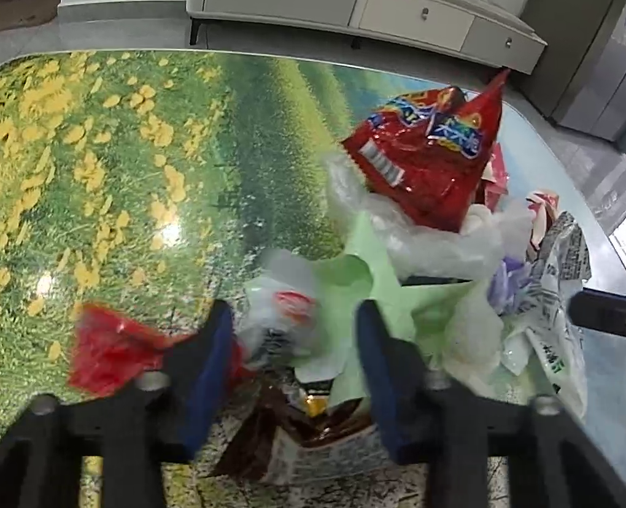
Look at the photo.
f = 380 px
Question: Judging by depth only, is pixel (185, 423) nearer to the viewer than pixel (347, 300)?
Answer: yes

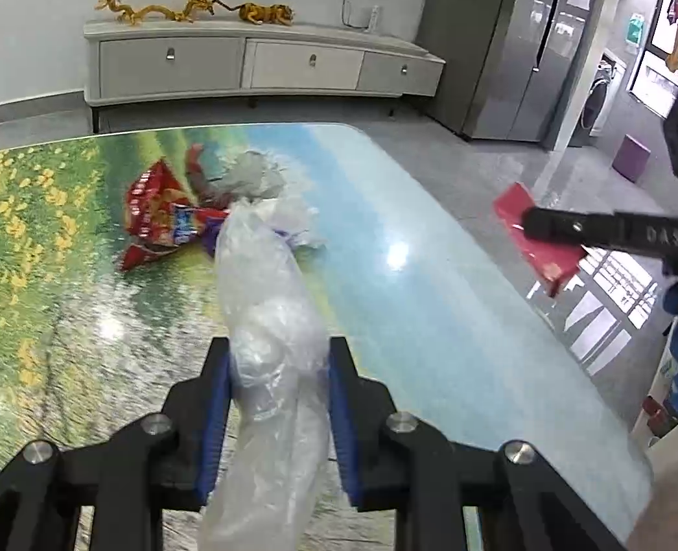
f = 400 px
Question: Judging by depth only, is pixel (452, 272) nearer to the viewer than pixel (408, 348)?
Answer: no

